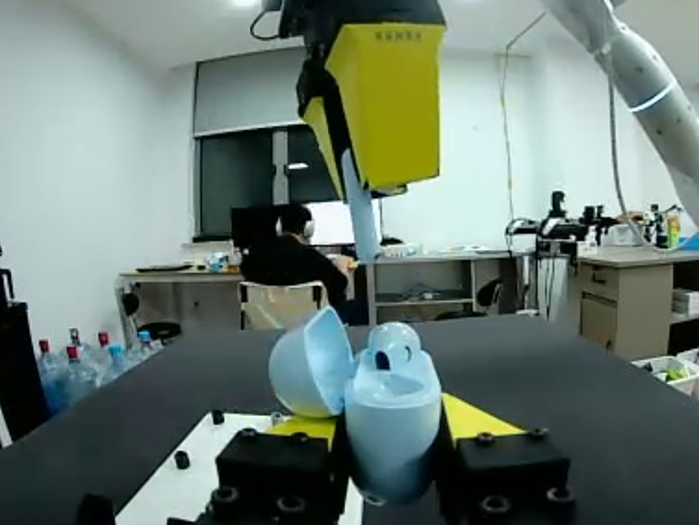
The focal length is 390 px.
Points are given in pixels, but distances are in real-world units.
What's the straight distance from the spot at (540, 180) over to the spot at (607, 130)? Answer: Approx. 0.71 m
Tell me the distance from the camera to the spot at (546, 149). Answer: Approx. 2.58 m
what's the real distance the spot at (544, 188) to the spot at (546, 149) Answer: Approx. 0.30 m
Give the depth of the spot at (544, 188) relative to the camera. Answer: Approx. 2.60 m
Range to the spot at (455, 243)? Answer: Approx. 2.68 m
